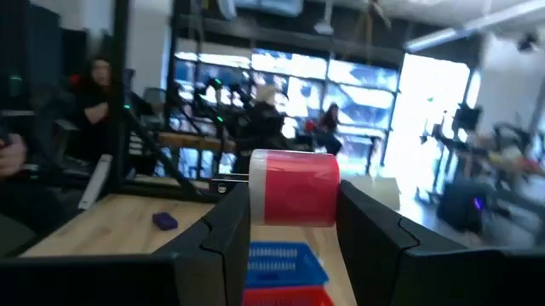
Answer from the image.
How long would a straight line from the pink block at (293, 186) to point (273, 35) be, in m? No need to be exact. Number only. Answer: 4.3
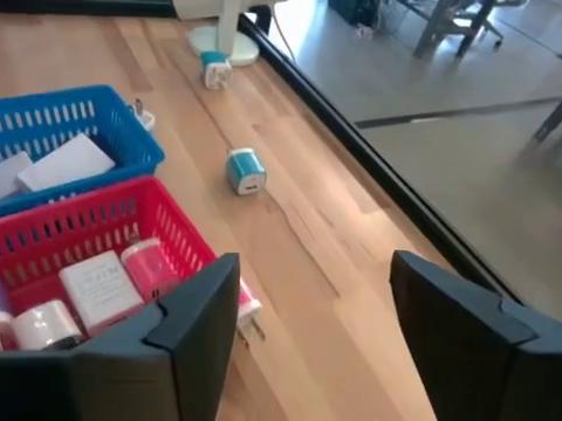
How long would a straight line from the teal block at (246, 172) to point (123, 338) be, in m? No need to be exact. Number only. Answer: 0.3
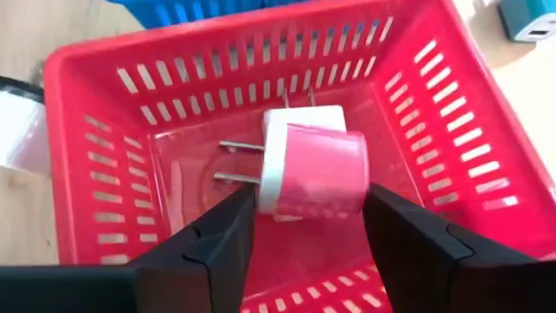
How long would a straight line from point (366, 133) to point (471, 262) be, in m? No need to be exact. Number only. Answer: 0.1
